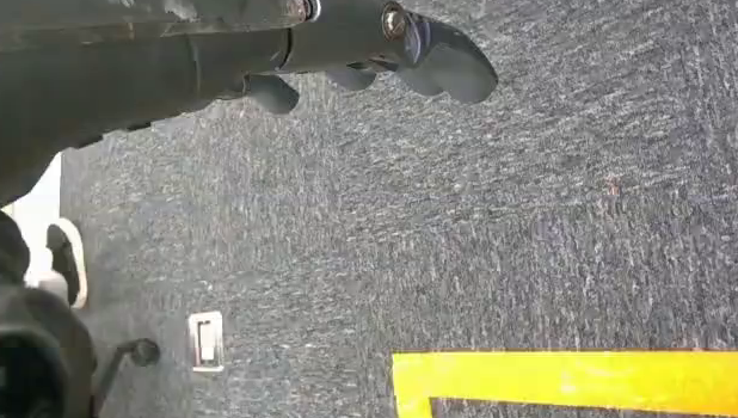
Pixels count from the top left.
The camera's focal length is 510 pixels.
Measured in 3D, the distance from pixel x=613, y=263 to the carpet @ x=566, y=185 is ten centimetres.
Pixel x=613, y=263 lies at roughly fifty-five centimetres from the camera.
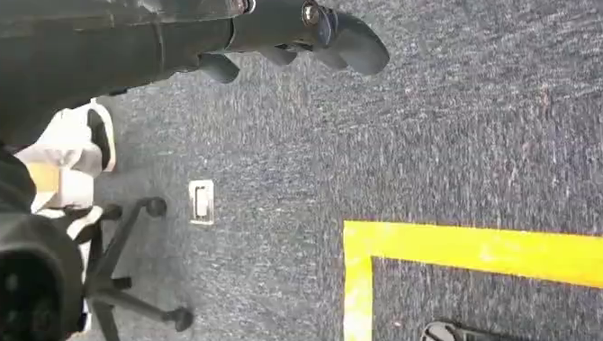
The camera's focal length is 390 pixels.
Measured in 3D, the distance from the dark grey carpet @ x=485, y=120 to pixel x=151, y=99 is one hundred four centimetres.
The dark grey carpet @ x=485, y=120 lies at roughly fifty-six centimetres from the camera.
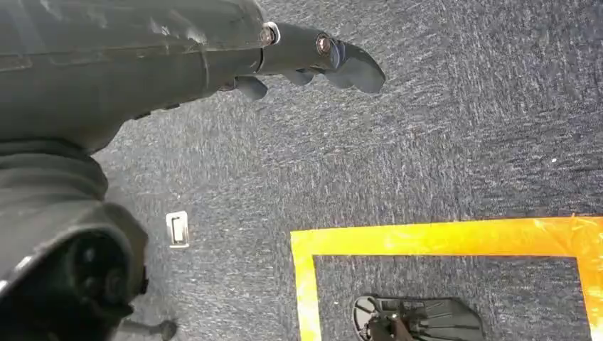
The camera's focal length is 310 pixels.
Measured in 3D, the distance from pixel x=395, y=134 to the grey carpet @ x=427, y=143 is seven centimetres.
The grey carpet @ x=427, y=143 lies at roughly fifty-eight centimetres from the camera.
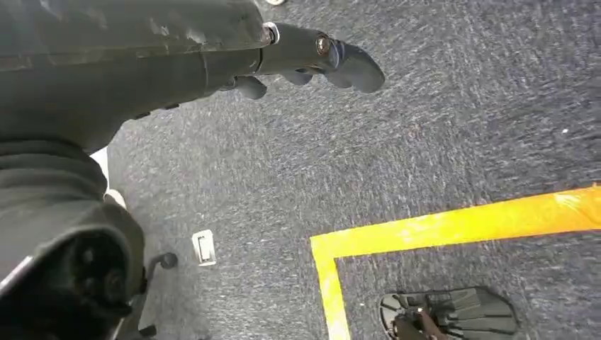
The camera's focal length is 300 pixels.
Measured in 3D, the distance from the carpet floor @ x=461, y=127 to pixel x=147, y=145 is one hundred twenty-six centimetres.
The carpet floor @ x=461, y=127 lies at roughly fifty-five centimetres from the camera.
